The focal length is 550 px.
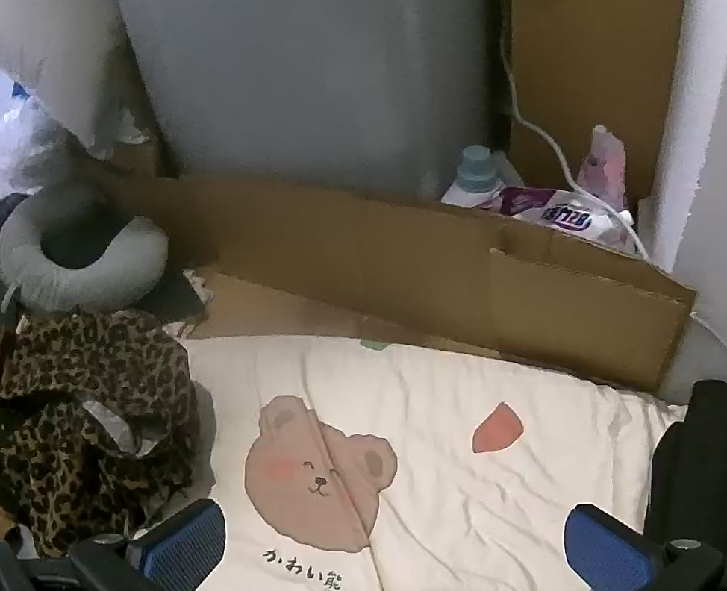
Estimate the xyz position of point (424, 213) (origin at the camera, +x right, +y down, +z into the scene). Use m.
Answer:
(0.074, -0.103, 0.688)

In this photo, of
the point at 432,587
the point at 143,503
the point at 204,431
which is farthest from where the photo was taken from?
the point at 204,431

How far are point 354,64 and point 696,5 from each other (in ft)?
1.408

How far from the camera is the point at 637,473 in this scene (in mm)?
592

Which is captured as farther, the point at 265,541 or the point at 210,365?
the point at 210,365

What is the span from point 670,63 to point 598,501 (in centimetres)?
62.0

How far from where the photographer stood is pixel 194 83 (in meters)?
0.762

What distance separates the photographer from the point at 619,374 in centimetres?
68.0

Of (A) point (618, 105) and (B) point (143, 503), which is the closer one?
(B) point (143, 503)

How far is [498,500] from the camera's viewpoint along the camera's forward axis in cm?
61.5

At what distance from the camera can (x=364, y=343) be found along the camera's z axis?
0.817 metres

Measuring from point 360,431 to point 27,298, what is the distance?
584 millimetres

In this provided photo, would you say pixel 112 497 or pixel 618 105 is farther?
pixel 618 105

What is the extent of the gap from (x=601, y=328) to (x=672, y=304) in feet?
0.361

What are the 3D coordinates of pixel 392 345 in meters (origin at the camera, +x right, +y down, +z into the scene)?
(0.041, 0.071, 0.806)

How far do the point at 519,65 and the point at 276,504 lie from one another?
723 millimetres

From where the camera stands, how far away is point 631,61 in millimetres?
709

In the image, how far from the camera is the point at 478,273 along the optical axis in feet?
2.319

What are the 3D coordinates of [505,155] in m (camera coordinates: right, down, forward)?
(0.238, -0.246, 0.925)

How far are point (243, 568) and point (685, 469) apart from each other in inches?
21.58

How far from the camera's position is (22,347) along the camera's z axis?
28.82 inches

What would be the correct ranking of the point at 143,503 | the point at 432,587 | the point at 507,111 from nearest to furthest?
1. the point at 432,587
2. the point at 143,503
3. the point at 507,111

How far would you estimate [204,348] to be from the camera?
0.856 metres
